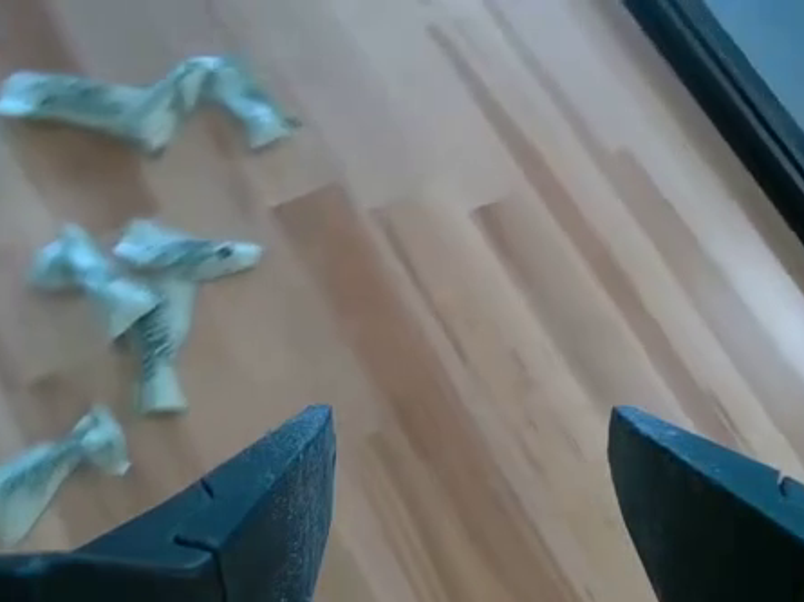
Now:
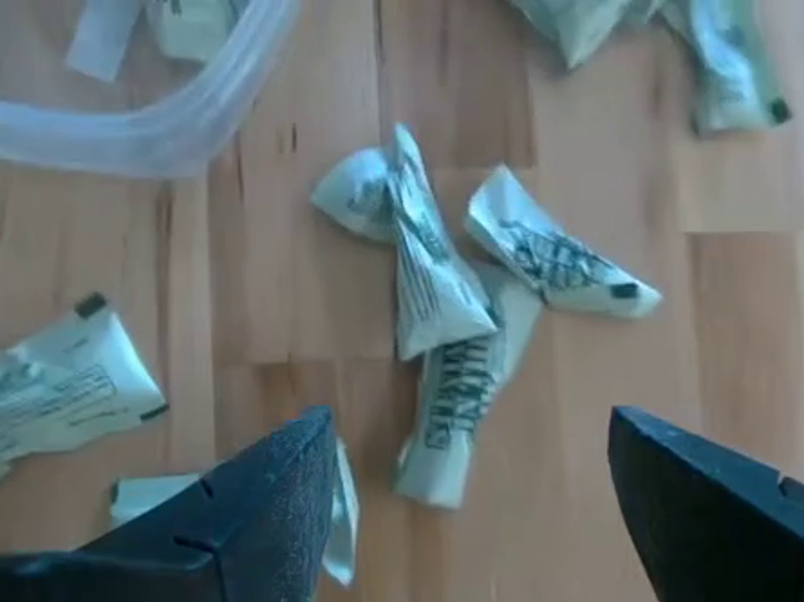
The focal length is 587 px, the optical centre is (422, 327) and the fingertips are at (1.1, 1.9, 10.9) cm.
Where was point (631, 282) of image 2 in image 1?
[227, 245]
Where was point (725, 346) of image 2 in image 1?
[318, 258]
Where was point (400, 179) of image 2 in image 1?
[70, 251]
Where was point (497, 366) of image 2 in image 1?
[171, 322]
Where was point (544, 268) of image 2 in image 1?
[182, 260]
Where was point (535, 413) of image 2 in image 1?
[213, 340]
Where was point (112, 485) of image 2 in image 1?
out of view
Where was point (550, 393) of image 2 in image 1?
[217, 331]
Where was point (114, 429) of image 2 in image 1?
out of view
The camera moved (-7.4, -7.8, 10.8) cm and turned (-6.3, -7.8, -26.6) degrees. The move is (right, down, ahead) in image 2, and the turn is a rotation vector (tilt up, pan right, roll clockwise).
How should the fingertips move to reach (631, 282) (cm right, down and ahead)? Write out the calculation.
Match in image 1: (227, 245)
Lens distortion: small
Without the rotation = (227, 245) rotated by (6.3, 7.8, 26.6) degrees = (377, 122)
Disparity in x = 377 - 631 = -254 px
Pixels from centre = 377 - 422 = -45 px
Depth = (focal length * move right - pixels from centre * move ahead) / disparity = (587 * (-7.4) - (-45) * 10.8) / (-254) = (-4343.8 - (-486)) / (-254) = -3857.8 / (-254) = 15.2 cm
Right of the camera = (x - centre x) * depth / focal length = (631 - 422) * 15.2 / 587 = 5.4 cm
Down from the camera = (y - centre y) * depth / focal length = (282 - 327) * 15.2 / 587 = -1.2 cm
Offset = (right, down, depth) - fingertips = (5.4, -1.2, 15.2) - (1.1, 1.9, 10.9) = (4.3, -3.1, 4.3) cm
Would the fingertips close on that exact spot? no
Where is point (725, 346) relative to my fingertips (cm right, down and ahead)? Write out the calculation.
Match in image 1: (318, 258)
Lens distortion: small
Without the rotation = (318, 258) rotated by (6.3, 7.8, 26.6) degrees = (452, 173)
Disparity in x = 452 - 725 = -273 px
Pixels from centre = 452 - 422 = 30 px
Depth = (focal length * move right - pixels from centre * move ahead) / disparity = (587 * (-7.4) - 30 * 10.8) / (-273) = (-4343.8 - 324) / (-273) = -4667.8 / (-273) = 17.1 cm
Right of the camera = (x - centre x) * depth / focal length = (725 - 422) * 17.1 / 587 = 8.8 cm
Down from the camera = (y - centre y) * depth / focal length = (346 - 327) * 17.1 / 587 = 0.6 cm
Offset = (right, down, depth) - fingertips = (8.8, 0.6, 17.1) - (1.1, 1.9, 10.9) = (7.7, -1.3, 6.2) cm
Would the fingertips close on that exact spot? no
